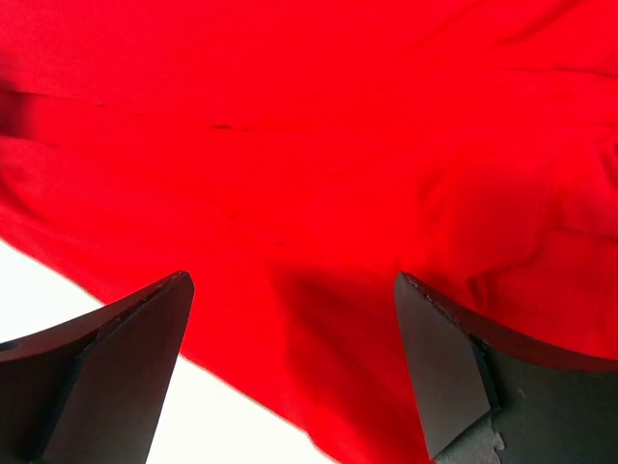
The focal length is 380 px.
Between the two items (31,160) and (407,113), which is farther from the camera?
(31,160)

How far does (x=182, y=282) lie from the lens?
5.40 inches

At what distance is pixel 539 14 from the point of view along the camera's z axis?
153 millimetres

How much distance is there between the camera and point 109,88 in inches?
10.25

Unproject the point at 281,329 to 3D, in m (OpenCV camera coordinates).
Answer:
(-0.017, 0.054, 0.225)

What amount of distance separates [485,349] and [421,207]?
113 mm

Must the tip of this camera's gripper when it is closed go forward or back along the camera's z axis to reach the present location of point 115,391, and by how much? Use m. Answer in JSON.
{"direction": "back", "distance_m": 0.059}

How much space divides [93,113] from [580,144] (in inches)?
11.71

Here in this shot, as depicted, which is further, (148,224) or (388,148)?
(148,224)

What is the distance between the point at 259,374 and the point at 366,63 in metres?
0.188

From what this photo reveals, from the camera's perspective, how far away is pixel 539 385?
5.7 centimetres

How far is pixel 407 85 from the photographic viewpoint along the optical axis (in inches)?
7.03

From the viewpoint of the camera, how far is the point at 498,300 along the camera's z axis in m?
0.176

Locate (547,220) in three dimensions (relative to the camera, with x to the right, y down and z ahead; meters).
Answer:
(0.104, -0.007, 0.163)

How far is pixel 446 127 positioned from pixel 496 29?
0.144 feet

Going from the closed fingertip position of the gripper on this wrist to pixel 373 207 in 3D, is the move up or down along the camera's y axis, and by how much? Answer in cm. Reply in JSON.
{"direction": "up", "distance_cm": 3.2}

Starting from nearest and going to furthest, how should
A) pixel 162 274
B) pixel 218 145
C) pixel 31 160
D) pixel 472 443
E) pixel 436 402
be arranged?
pixel 472 443
pixel 436 402
pixel 218 145
pixel 162 274
pixel 31 160

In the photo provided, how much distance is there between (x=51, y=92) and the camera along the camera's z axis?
0.286 metres

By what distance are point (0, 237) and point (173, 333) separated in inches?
11.87

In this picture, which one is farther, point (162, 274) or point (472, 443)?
point (162, 274)

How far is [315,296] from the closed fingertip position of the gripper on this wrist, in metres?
0.066

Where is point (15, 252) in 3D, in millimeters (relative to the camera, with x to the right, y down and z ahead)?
(-260, 13, 331)

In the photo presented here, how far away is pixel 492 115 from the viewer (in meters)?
0.166

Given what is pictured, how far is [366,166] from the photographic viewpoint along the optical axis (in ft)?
0.627

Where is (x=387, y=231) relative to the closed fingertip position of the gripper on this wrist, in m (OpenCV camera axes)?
(0.046, -0.020, 0.041)

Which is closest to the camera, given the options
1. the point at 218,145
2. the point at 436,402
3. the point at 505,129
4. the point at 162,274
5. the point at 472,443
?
the point at 472,443

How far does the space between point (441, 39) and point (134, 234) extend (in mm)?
226
